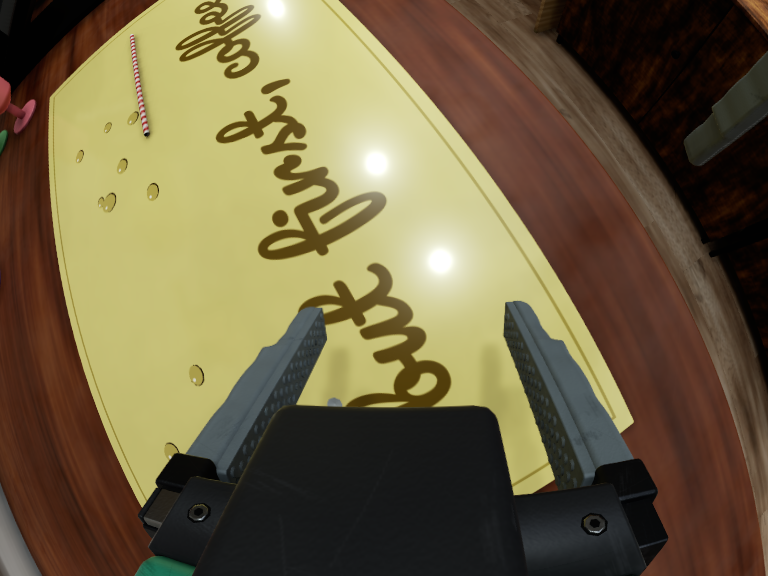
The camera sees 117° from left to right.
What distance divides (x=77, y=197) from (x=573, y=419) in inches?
17.44

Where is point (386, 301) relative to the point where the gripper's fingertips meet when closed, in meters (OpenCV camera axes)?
(-0.012, -0.006, 0.073)

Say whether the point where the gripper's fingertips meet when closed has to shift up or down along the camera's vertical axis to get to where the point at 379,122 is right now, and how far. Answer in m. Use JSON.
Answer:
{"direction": "up", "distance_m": 0.137}

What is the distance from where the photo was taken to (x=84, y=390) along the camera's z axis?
0.27 metres

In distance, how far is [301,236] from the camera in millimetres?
254

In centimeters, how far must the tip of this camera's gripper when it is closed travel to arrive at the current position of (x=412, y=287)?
7.4

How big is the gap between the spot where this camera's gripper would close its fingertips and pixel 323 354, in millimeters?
94

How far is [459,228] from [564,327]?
9.5 centimetres

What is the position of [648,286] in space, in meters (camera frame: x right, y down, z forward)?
(0.188, -0.001, 0.223)

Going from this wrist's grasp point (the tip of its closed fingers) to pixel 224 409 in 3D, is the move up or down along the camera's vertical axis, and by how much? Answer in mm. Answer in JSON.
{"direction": "down", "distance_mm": 20}

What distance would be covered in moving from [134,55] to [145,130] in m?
0.14

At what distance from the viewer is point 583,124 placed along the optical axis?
1.16m

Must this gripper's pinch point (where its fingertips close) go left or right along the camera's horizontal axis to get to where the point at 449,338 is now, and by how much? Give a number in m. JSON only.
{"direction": "right", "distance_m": 0.028}

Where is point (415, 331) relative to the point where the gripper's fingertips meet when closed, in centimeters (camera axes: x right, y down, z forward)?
(0.6, 1.2, 6.8)

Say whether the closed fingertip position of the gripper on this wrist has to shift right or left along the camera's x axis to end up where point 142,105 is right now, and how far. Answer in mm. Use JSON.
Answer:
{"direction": "left", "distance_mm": 255}

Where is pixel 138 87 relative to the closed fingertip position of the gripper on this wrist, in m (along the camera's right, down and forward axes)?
(-0.271, -0.225, 0.131)

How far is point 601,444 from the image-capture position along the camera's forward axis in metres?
0.07

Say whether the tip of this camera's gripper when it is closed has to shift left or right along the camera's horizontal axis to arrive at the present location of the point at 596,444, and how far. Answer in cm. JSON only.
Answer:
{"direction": "right", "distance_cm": 3.7}

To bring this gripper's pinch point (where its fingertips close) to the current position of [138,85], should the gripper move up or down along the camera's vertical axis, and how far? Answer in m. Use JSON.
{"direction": "up", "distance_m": 0.229}

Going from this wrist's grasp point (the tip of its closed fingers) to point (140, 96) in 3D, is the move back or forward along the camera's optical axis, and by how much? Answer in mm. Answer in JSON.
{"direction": "forward", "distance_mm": 128}
